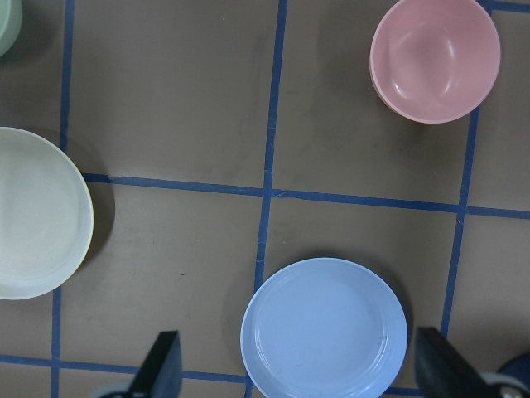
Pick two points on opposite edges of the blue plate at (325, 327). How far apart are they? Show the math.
Real span ≈ 19.7 cm
Opposite edges: (242, 327), (406, 327)
Apparent span = 406 - 242 = 164 px
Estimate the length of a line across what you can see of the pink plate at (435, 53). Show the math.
Real span ≈ 13.6 cm
Opposite edges: (370, 61), (499, 61)
Apparent span = 499 - 370 = 129 px
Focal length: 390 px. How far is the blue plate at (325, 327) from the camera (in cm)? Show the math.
Depth = focal length · real span / apparent span = 390 · 19.7 / 164 = 46.8 cm
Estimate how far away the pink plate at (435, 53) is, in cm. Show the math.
Depth = focal length · real span / apparent span = 390 · 13.6 / 129 = 41.1 cm
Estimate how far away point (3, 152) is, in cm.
45.0
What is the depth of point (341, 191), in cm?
46.7
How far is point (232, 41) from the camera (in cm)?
44.9
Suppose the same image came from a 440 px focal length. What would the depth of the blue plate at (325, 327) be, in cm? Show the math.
Depth = focal length · real span / apparent span = 440 · 19.7 / 164 = 52.9 cm
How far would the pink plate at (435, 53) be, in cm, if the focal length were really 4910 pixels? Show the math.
Depth = focal length · real span / apparent span = 4910 · 13.6 / 129 = 517.6 cm
